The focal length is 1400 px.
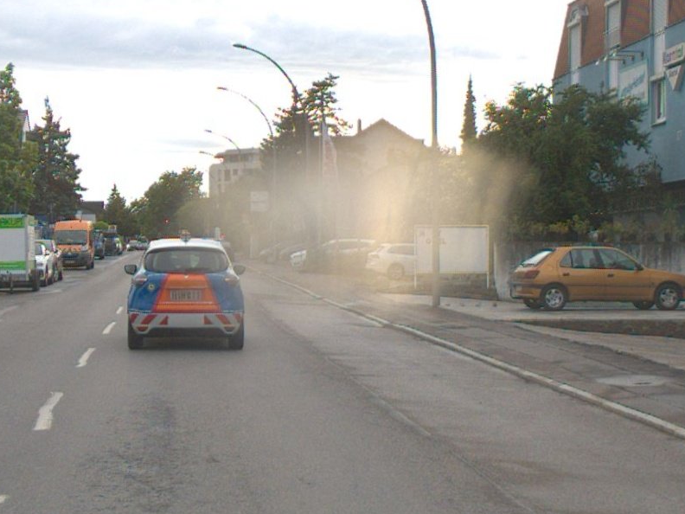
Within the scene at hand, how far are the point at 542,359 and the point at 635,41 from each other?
33.0m

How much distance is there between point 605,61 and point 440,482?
45913mm

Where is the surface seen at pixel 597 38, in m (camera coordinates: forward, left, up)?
(54.79, -9.79, 8.02)

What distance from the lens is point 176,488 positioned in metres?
8.73

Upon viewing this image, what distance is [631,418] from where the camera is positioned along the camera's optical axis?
13.3m

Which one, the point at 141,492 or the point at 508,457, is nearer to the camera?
the point at 141,492

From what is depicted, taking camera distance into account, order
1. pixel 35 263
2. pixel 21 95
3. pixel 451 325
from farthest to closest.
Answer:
1. pixel 21 95
2. pixel 35 263
3. pixel 451 325

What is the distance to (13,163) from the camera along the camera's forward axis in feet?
246

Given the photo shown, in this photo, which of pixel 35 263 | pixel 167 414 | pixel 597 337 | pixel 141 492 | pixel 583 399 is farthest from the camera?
pixel 35 263

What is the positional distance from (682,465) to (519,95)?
36857 mm

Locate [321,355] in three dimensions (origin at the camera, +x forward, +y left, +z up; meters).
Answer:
(19.13, 0.30, -1.28)

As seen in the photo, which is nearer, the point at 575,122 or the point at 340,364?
the point at 340,364

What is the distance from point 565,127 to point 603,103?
1.41 m

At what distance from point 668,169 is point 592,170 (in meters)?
2.58

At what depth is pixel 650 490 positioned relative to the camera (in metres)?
9.18

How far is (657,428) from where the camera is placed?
41.1 ft

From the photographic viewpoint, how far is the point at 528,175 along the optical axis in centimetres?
4558

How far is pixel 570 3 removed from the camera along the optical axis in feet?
195

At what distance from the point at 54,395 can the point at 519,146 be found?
3264cm

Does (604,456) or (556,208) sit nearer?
(604,456)

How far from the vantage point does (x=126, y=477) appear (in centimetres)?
921

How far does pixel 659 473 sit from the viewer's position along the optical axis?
9847mm

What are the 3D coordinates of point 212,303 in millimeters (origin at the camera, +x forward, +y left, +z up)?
(19405, 1819, -617)
